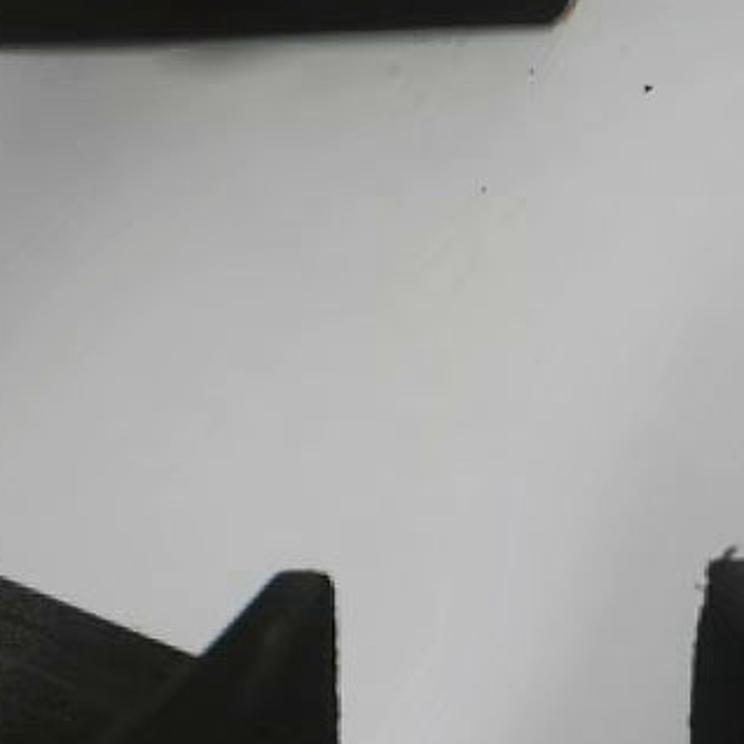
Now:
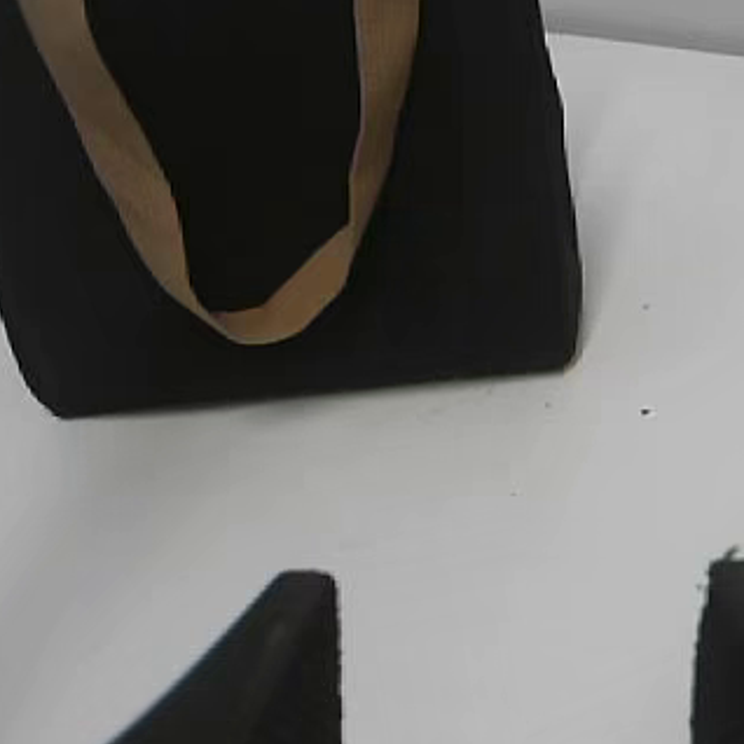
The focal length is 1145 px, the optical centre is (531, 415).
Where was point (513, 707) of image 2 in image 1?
[476, 451]
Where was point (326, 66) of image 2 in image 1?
out of view
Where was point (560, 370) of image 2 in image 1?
[548, 24]
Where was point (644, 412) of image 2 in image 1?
[646, 89]
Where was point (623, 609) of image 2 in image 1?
[603, 343]
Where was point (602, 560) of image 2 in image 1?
[583, 281]
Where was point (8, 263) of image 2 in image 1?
out of view
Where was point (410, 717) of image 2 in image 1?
[363, 455]
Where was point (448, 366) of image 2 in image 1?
[410, 13]
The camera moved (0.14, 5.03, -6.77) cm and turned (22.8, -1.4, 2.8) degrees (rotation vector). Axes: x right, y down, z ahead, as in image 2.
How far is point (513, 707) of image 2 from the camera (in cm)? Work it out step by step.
In image 1: (476, 451)
Lens distortion: small
Without the rotation = (476, 451) rotated by (-22.8, 1.4, -2.8) degrees = (514, 941)
Disparity in y = 941 - 707 = 234 px
Pixels from centre = 941 - 415 = 526 px
Depth = (focal length * move down - pixels from centre * move ahead) / disparity = (1145 * 5.03 - 526 * (-6.77)) / 234 = (5759.35 - (-3561.02)) / 234 = 9320.37 / 234 = 39.8 cm
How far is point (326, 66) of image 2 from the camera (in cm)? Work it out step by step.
In image 1: out of view, so can't triangulate
Depth: about 42.8 cm
